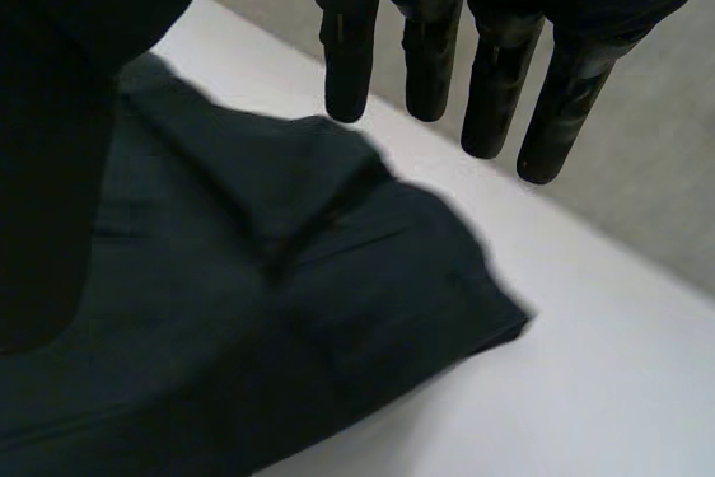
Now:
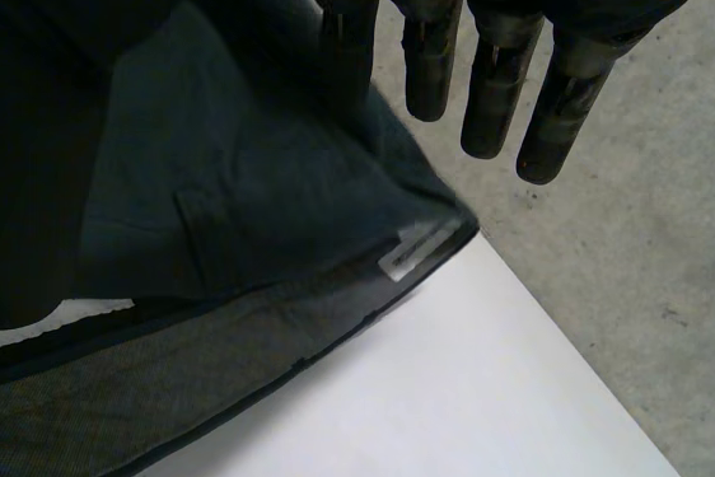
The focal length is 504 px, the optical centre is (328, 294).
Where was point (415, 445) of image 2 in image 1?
[485, 408]
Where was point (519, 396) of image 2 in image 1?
[594, 337]
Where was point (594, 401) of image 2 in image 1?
[690, 319]
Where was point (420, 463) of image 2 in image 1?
[492, 422]
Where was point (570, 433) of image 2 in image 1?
[661, 358]
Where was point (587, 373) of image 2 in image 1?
[677, 293]
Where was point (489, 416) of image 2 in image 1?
[560, 365]
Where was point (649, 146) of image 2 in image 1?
[673, 51]
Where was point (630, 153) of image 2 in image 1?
[654, 64]
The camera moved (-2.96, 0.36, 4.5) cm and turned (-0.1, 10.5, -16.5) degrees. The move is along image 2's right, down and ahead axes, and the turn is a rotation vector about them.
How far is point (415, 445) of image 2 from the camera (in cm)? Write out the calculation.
In image 1: (485, 408)
Lens distortion: small
Without the rotation = (485, 408) rotated by (0.1, -10.5, 16.5) degrees = (352, 429)
Parallax in x = 352 − 415 = -63 px
Pixels from centre = 352 − 328 = 24 px
Depth = (focal length × move right − pixels from centre × move ahead) / parallax = (504 × (-2.96) − 24 × 4.5) / (-63) = (-1491.84 − 108) / (-63) = -1599.84 / (-63) = 25.4 cm
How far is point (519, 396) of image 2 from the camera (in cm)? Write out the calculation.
In image 1: (594, 337)
Lens distortion: small
Without the rotation = (594, 337) rotated by (0.1, -10.5, 16.5) degrees = (466, 389)
Parallax in x = 466 − 519 = -53 px
Pixels from centre = 466 − 328 = 138 px
Depth = (focal length × move right − pixels from centre × move ahead) / parallax = (504 × (-2.96) − 138 × 4.5) / (-53) = (-1491.84 − 621) / (-53) = -2112.84 / (-53) = 39.9 cm
